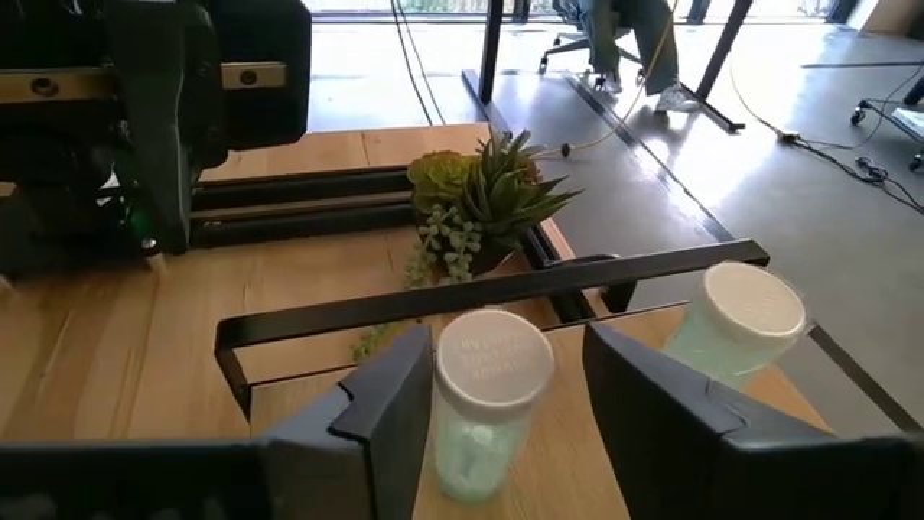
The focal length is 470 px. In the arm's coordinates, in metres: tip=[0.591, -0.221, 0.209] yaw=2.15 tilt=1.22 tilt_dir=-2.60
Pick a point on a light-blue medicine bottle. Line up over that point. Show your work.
Light-blue medicine bottle: at (488, 393)
Where the gripper would land: (517, 339)
Offset right in the picture: about -0.006 m
Offset up in the picture: about -0.015 m
Picture right, in the arm's axes = (cos(yaw), sin(yaw)) = (cos(2.15), sin(2.15)) = (-0.547, 0.837)
Picture up, in the arm's axes = (-sin(yaw), cos(yaw)) = (-0.837, -0.547)
Move = offset right * picture right + offset up * picture up = -0.006 * (-0.547, 0.837) + (-0.015) * (-0.837, -0.547) = (0.016, 0.003) m
Goal = tip + move = (0.591, -0.221) + (0.016, 0.003) = (0.607, -0.218) m
Length of the move = sqrt(0.016^2 + 0.003^2) = 0.016 m
Lined up before the move (within 0.02 m)? 0.016 < 0.02, so yes
